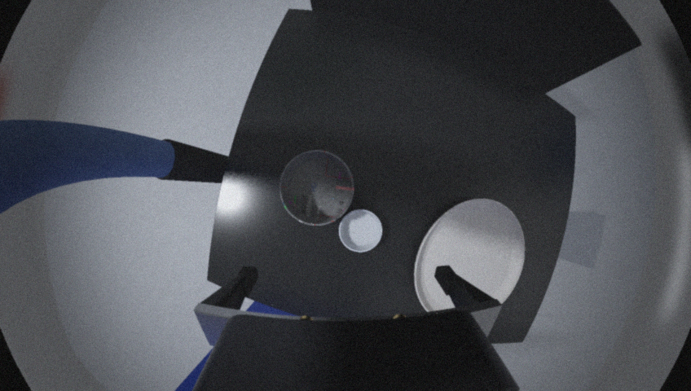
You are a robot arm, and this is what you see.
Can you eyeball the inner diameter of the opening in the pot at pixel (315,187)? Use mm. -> 107
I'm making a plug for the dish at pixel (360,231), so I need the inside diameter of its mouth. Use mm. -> 67
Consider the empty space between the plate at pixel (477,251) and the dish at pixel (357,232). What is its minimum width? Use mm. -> 70
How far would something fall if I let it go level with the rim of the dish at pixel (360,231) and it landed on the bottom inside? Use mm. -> 19
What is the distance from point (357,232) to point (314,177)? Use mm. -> 119
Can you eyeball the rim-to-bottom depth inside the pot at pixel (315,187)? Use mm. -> 55
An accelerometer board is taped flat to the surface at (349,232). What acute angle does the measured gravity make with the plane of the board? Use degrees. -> 90
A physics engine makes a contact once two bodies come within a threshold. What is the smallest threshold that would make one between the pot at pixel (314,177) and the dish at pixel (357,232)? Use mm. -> 6
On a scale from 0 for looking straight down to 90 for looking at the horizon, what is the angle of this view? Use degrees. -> 2
